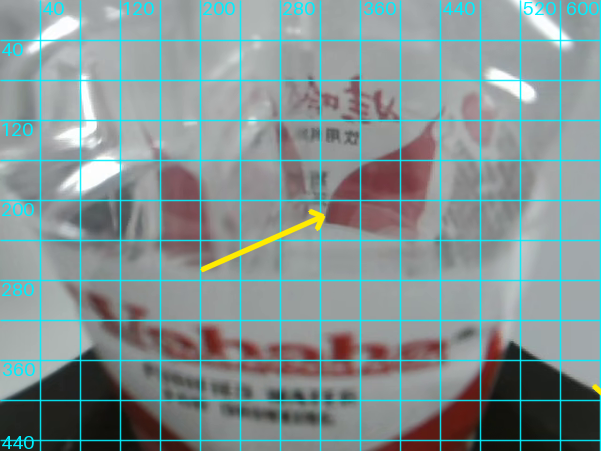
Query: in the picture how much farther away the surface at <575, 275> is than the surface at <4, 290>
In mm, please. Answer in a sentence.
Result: It's 62 millimeters deeper.
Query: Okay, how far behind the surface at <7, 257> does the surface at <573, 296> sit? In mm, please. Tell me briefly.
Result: Close to 56 millimeters.
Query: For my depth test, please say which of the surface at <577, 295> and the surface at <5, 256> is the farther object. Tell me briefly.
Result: the surface at <577, 295>
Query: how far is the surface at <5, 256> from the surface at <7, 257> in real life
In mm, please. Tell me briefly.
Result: approx 1 millimeter
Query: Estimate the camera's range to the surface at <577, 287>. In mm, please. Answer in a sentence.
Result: I'd say 337 millimeters.
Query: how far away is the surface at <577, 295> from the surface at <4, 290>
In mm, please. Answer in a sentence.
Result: My estimate is 382 millimeters.
